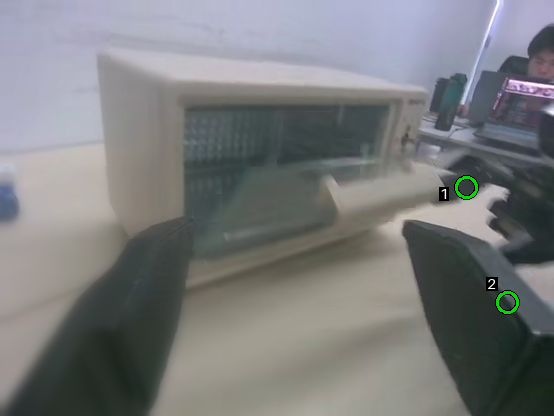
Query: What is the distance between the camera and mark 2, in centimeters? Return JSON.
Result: {"result_cm": 6.1}
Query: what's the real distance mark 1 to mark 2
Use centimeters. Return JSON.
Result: {"result_cm": 28.9}
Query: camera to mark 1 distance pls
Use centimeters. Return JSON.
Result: {"result_cm": 31.4}
